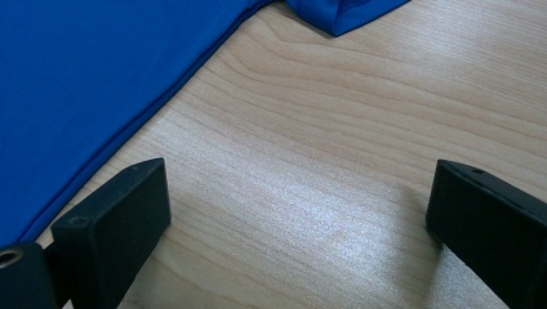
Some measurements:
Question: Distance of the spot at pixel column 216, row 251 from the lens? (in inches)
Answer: 3.7 inches

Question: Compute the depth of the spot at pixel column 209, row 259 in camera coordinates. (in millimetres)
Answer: 94 millimetres

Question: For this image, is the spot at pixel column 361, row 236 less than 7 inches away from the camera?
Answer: Yes

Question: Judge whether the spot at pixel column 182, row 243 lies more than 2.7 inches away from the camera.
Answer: Yes

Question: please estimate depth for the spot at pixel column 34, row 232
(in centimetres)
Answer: 9.9 centimetres

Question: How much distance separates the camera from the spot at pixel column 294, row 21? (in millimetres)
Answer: 147 millimetres

